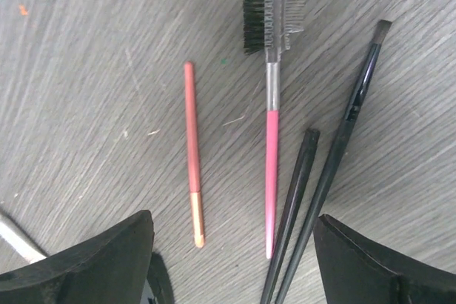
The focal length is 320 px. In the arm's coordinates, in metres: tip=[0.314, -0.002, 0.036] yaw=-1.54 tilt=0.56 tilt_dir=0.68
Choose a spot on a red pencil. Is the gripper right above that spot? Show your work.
Red pencil: pixel (189, 76)
Spot straight below the gripper: (250, 197)
Offset right in the picture ≈ -0.029 m
Offset up in the picture ≈ 0.061 m
Picture right, in the arm's axes = (cos(yaw), sin(yaw)) = (cos(-1.54), sin(-1.54)) = (0.031, -1.000)
Picture up, in the arm's axes = (-sin(yaw), cos(yaw)) = (1.000, 0.031)
Move = offset right * picture right + offset up * picture up = -0.029 * (0.031, -1.000) + 0.061 * (1.000, 0.031) = (0.060, 0.031) m
Target = tip + move = (0.314, -0.002) + (0.060, 0.031) = (0.374, 0.029) m
Distance to move = sqrt(0.060^2 + 0.031^2) = 0.068 m
Lined up (within 0.02 m)? 0.068 >= 0.02, so no
